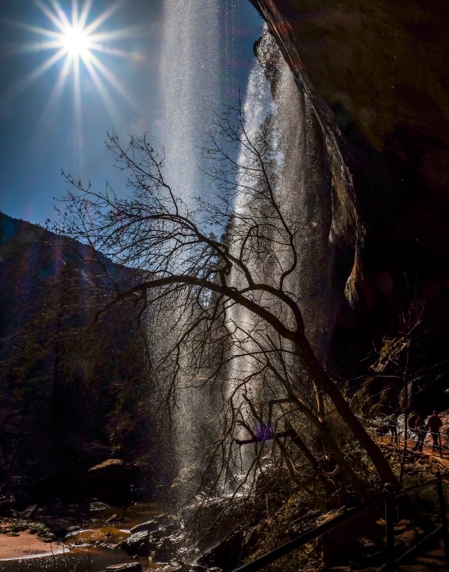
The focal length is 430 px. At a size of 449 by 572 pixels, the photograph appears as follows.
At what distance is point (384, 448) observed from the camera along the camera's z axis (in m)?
10.0

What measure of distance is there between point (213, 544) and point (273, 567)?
3893mm

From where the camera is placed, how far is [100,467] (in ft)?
75.8

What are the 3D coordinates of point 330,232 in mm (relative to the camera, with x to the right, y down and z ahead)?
(4978, -2528, 20359)

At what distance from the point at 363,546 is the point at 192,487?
1140cm

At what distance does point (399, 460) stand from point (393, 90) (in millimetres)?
7853

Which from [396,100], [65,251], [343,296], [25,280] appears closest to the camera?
[65,251]

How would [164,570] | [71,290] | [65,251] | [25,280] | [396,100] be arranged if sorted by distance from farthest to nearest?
[25,280] → [164,570] → [396,100] → [65,251] → [71,290]

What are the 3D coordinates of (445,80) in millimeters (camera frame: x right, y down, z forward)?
(4094, -3820, 8055)

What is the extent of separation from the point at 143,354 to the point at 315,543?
401cm

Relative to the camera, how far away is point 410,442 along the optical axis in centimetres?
1193

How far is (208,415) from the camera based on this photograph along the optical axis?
19297 mm

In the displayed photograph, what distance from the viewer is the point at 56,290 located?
584cm

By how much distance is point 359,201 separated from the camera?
1423 cm

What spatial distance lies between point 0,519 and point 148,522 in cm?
770

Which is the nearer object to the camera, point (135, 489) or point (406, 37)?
point (406, 37)

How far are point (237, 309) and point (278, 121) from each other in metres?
12.0

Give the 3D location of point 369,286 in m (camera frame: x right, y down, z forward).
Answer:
(5.64, 0.03, 16.86)

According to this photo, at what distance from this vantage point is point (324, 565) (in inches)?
226

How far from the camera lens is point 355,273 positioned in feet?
57.3

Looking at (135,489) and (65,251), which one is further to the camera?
(135,489)

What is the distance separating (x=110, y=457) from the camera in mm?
27203

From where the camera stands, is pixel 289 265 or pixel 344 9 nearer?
pixel 344 9
